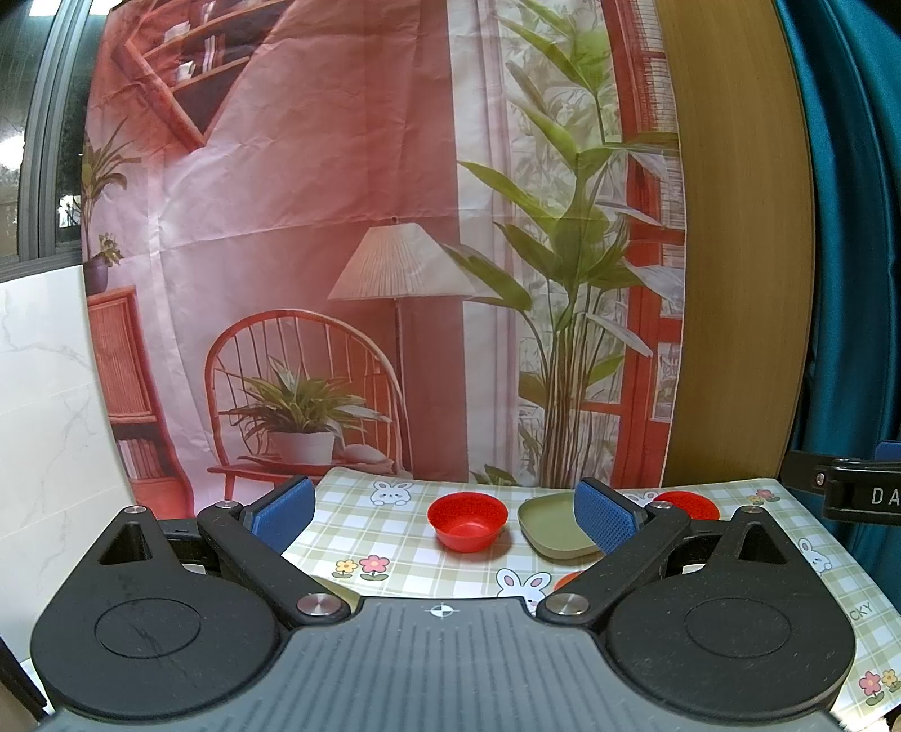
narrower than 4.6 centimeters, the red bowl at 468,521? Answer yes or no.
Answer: no
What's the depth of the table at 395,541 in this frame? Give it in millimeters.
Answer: 570 millimeters
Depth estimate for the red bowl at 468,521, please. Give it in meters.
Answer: 0.599 meters
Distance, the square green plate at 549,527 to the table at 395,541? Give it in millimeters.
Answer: 227 millimeters
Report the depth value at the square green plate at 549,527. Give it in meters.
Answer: 0.583 meters
